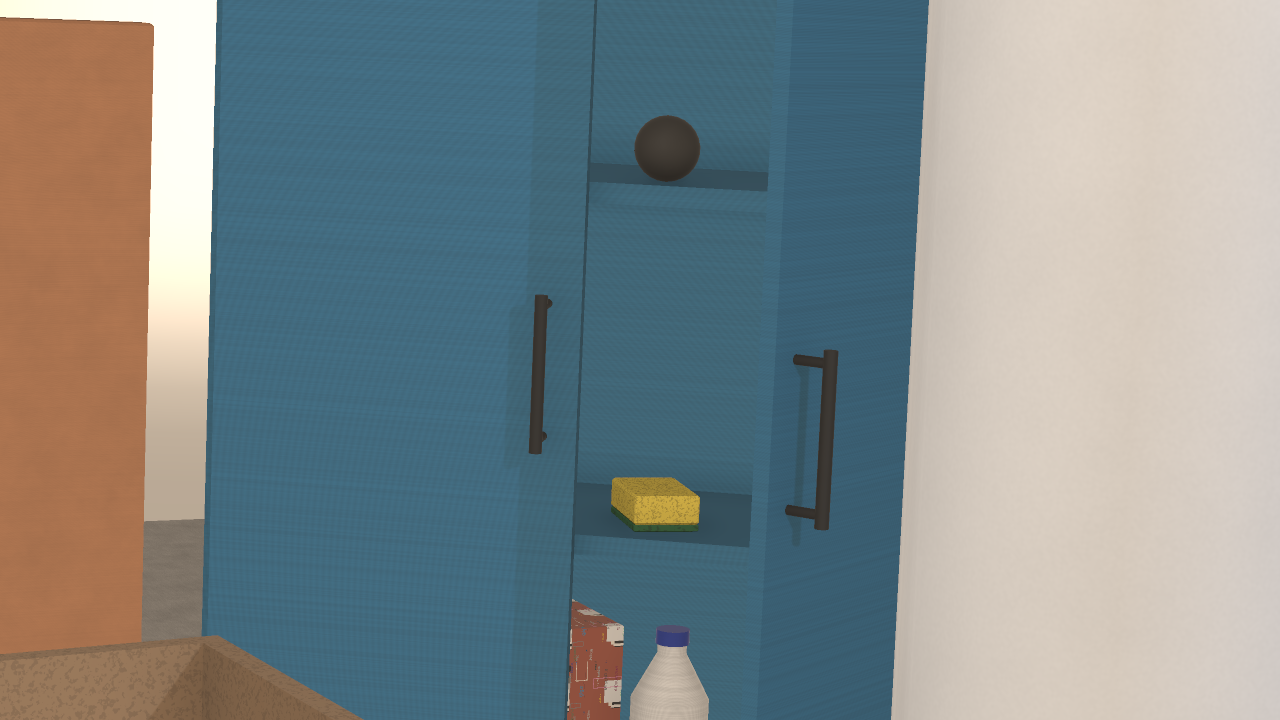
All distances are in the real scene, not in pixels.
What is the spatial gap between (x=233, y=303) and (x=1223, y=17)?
6.740ft

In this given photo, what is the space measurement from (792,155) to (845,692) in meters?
0.442

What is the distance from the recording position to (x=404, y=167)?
235.8 centimetres

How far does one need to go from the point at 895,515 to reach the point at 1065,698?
5.979ft

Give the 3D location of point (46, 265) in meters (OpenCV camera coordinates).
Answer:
(-0.856, -0.136, 4.010)

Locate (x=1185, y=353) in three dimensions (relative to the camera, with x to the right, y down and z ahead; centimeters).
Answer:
(7.8, -0.1, 39.5)

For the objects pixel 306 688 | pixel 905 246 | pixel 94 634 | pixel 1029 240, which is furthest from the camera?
pixel 94 634

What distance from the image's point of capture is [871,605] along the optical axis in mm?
2205

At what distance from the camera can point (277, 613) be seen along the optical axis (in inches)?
95.51

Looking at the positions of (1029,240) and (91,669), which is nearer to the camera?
(1029,240)

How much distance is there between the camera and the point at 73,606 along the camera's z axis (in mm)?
4099

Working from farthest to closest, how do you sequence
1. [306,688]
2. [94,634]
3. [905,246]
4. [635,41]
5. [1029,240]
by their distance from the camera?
[94,634]
[635,41]
[905,246]
[306,688]
[1029,240]

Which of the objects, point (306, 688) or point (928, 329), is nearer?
point (928, 329)

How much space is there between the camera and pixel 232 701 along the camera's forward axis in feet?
3.185

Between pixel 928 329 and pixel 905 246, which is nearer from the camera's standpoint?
pixel 928 329

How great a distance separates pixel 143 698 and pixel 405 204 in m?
1.401

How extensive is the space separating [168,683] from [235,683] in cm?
3.3

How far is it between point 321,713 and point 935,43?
532mm

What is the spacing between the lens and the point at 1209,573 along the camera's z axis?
1.312ft

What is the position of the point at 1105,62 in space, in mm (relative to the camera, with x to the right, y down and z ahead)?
(66, -42, 392)

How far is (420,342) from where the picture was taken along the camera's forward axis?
2375 millimetres

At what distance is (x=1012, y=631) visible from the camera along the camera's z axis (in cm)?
40.9

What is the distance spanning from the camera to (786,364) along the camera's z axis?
2.057 metres
